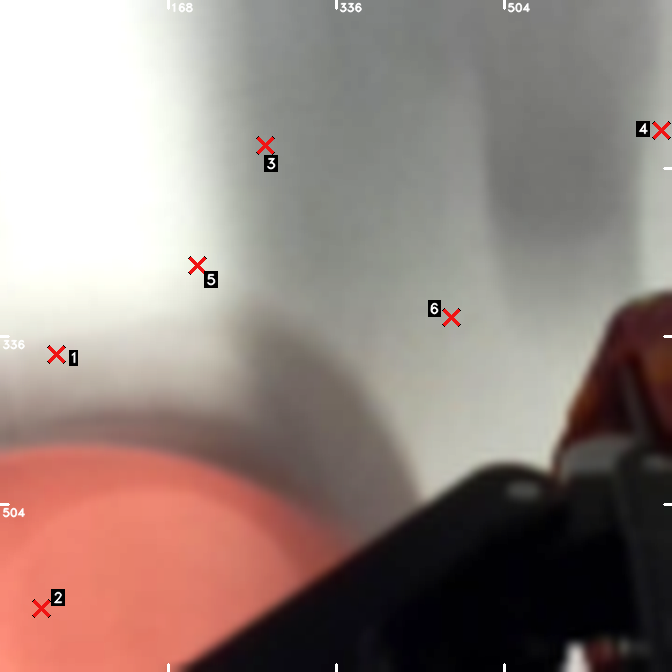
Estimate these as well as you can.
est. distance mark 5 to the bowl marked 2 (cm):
11.9
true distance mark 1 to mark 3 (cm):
8.7
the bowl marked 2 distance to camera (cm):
30.8
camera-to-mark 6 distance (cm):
27.6
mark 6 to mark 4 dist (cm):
8.5
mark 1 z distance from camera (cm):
28.7
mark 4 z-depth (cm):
25.5
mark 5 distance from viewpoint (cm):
27.7
